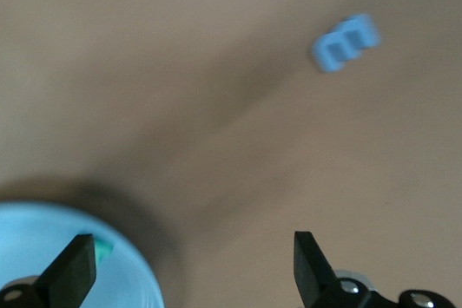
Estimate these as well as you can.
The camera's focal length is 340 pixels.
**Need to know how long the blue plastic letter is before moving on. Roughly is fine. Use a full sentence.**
In the real world, the longest dimension of the blue plastic letter is about 4 centimetres.

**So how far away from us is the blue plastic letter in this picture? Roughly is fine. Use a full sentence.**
The blue plastic letter has a depth from the camera of 22 centimetres.

